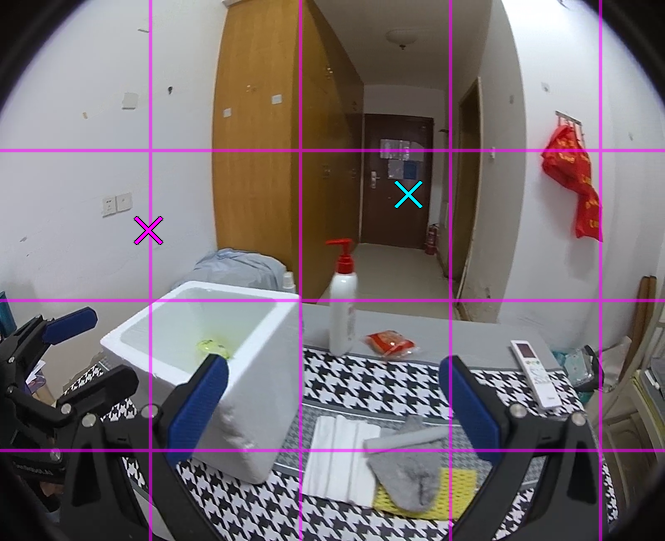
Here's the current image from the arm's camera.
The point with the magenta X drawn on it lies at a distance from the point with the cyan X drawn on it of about 3.382 metres.
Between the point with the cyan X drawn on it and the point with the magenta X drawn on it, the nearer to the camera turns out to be the point with the magenta X drawn on it.
